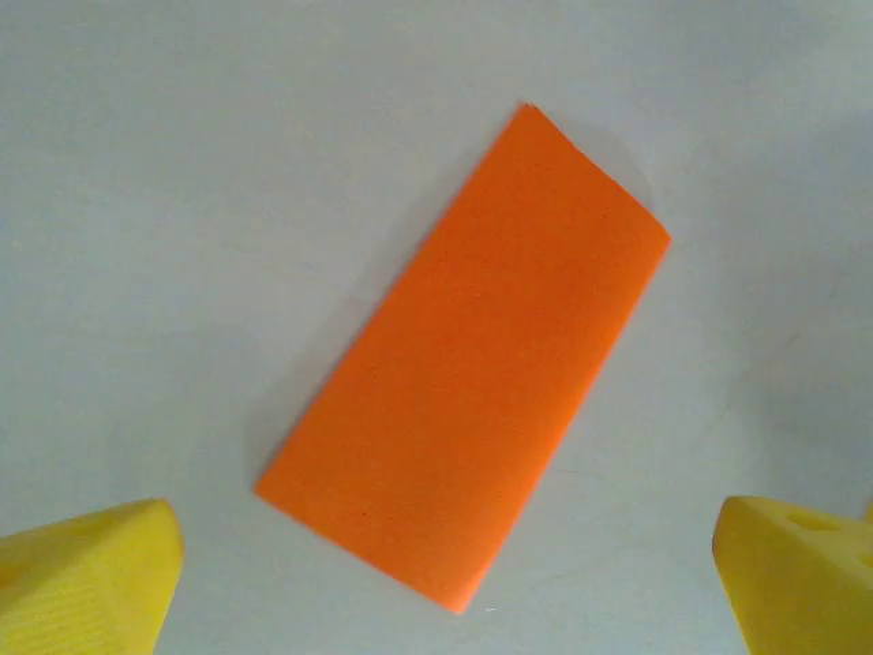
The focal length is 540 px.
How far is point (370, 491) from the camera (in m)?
0.203
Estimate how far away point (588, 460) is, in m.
0.242
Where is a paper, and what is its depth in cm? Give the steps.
Position in the image: (471, 355)
Opposite edges: (355, 554), (599, 168)
Span in pixels = sqrt((599 - 355)**2 + (554 - 168)**2) = 457 px
Actual span ~ 19.8 cm
Depth = focal length * actual span / span in pixels = 540 * 19.8 / 457 = 23.4 cm
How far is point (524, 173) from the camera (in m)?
0.235
